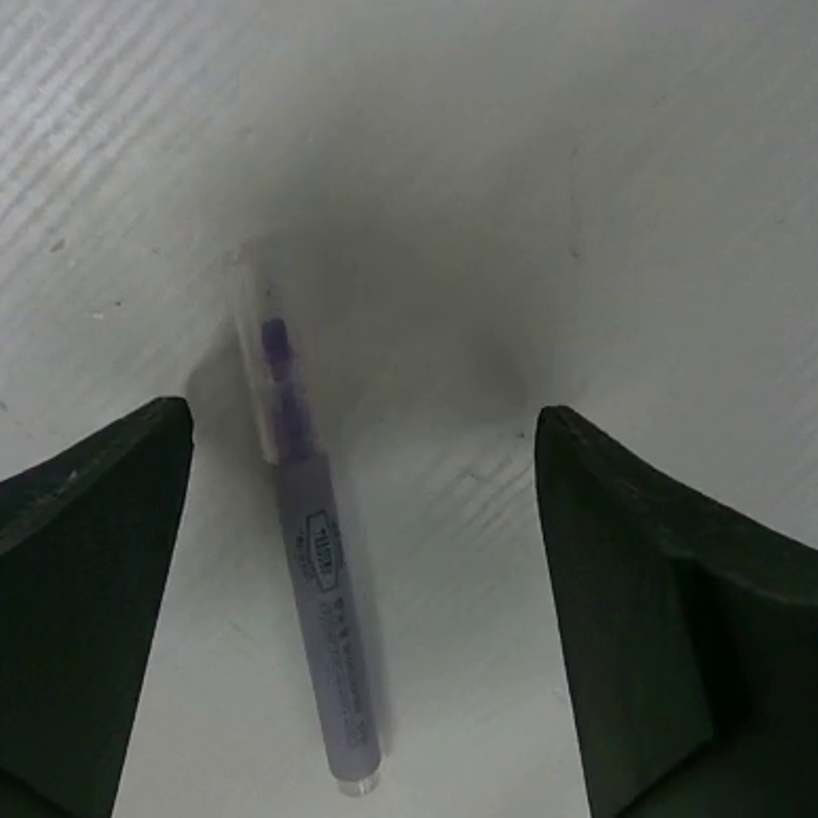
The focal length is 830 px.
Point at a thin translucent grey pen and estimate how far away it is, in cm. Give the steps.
Position in the image: (315, 548)
Opposite edges: (281, 529), (337, 517)
Size in pixels = √((337 - 281)² + (529 - 517)²) = 57 px
Actual size ≈ 1.1 cm
Depth = focal length · actual size / size in pixels = 830 · 1.1 / 57 = 16.0 cm
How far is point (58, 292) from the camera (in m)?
0.142
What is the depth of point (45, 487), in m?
0.100
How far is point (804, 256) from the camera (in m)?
0.145
